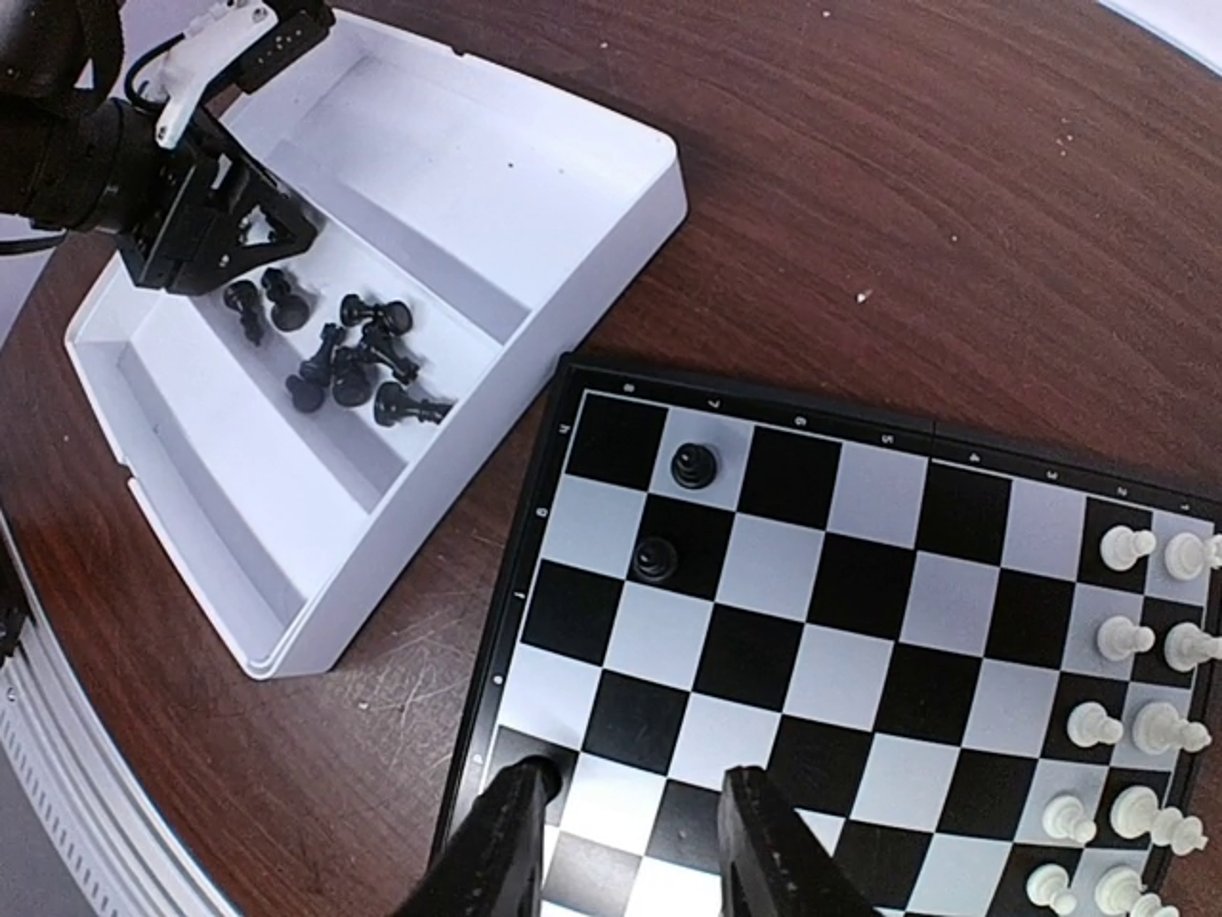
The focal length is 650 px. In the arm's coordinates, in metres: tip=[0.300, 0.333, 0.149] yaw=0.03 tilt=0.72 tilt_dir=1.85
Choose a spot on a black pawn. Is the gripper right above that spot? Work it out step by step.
Black pawn: pixel (694, 467)
Where the gripper would land: (707, 712)
Error right in the picture ≈ -0.001 m
Error up in the picture ≈ 0.082 m
Picture right, in the arm's axes = (cos(yaw), sin(yaw)) = (cos(0.03), sin(0.03)) = (1.000, 0.030)
Picture up, in the arm's axes = (-sin(yaw), cos(yaw)) = (-0.030, 1.000)
Move = error right · picture right + error up · picture up = -0.001 · (1.000, 0.030) + 0.082 · (-0.030, 1.000) = (-0.003, 0.082) m
Target = tip + move = (0.300, 0.333) + (-0.003, 0.082) = (0.297, 0.415) m
Distance to move = √((-0.003)² + 0.082²) = 0.082 m
Lined up (within 0.02 m)? 0.082 ≥ 0.02, so no
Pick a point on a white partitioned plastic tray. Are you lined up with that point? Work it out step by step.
White partitioned plastic tray: pixel (485, 199)
Where the gripper would land: (707, 712)
Error right in the picture ≈ -0.093 m
Error up in the picture ≈ 0.224 m
Picture right, in the arm's axes = (cos(yaw), sin(yaw)) = (cos(0.03), sin(0.03)) = (1.000, 0.030)
Picture up, in the arm's axes = (-sin(yaw), cos(yaw)) = (-0.030, 1.000)
Move = error right · picture right + error up · picture up = -0.093 · (1.000, 0.030) + 0.224 · (-0.030, 1.000) = (-0.100, 0.221) m
Target = tip + move = (0.300, 0.333) + (-0.100, 0.221) = (0.200, 0.554) m
Distance to move = √((-0.100)² + 0.221²) = 0.243 m
Lined up (within 0.02 m)? 0.243 ≥ 0.02, so no
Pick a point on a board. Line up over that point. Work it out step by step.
Board: pixel (871, 629)
Where the gripper would land: (707, 712)
Error right in the picture ≈ 0.056 m
Error up in the picture ≈ 0.024 m
Picture right, in the arm's axes = (cos(yaw), sin(yaw)) = (cos(0.03), sin(0.03)) = (1.000, 0.030)
Picture up, in the arm's axes = (-sin(yaw), cos(yaw)) = (-0.030, 1.000)
Move = error right · picture right + error up · picture up = 0.056 · (1.000, 0.030) + 0.024 · (-0.030, 1.000) = (0.055, 0.026) m
Target = tip + move = (0.300, 0.333) + (0.055, 0.026) = (0.355, 0.359) m
Distance to move = √(0.055² + 0.026²) = 0.061 m
Lined up already (within 0.02 m)? 0.061 ≥ 0.02, so no
